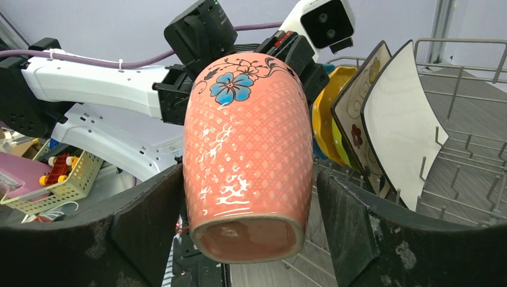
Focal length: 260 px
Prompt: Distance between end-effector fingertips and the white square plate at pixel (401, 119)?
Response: Roughly 35.9 centimeters.

